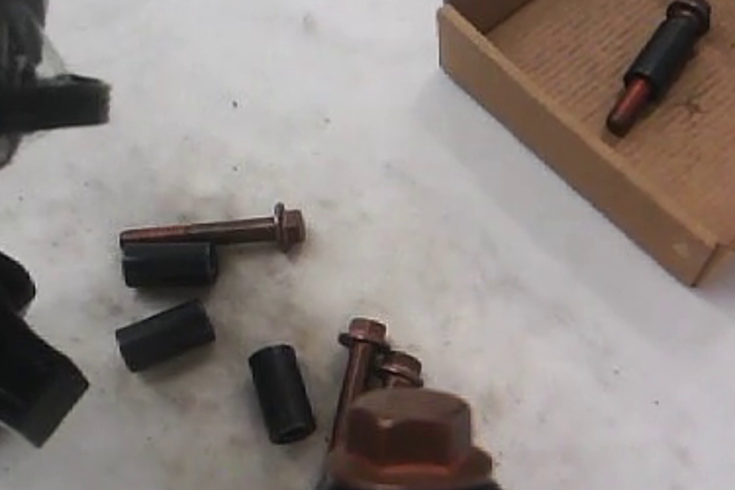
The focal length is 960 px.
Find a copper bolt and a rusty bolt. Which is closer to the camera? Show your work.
Copper bolt: pixel (361, 338), depth ≈ 36.3 cm
Rusty bolt: pixel (404, 443), depth ≈ 11.1 cm
Comparison: 11.1 < 36.3
Closer: rusty bolt
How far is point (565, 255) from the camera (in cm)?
39.6
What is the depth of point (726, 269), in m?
0.394
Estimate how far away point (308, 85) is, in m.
0.430
